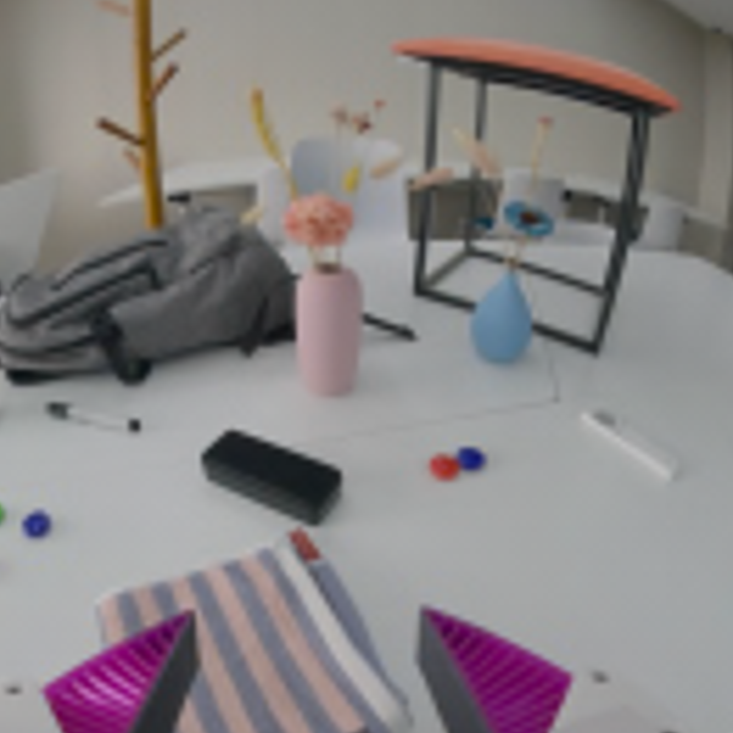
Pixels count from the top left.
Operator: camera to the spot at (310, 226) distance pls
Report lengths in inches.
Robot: 17.5 inches.
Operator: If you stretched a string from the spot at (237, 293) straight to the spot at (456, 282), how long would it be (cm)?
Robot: 46.9 centimetres.
